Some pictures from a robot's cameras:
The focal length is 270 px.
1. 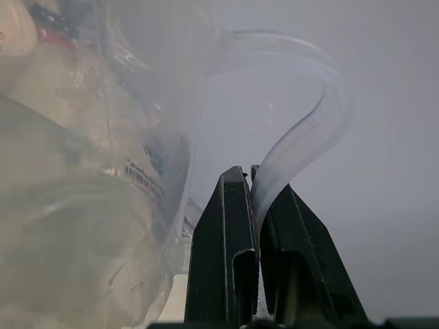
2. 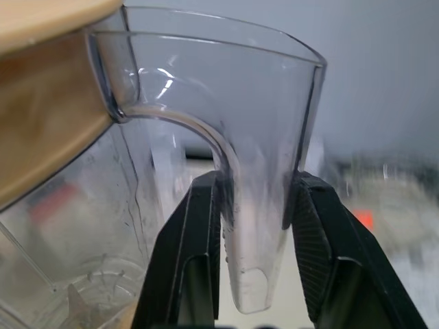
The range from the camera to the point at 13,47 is 4 inches.
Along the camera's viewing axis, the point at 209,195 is 3 inches out.
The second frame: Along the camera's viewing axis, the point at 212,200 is 3 inches out.
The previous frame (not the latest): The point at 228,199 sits 3 inches from the camera.
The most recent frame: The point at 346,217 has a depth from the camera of 3 inches.
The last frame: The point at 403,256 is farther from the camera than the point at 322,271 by 11 inches.
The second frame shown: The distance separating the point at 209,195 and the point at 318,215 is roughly 1 inch.
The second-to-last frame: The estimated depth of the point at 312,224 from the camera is 3 inches.
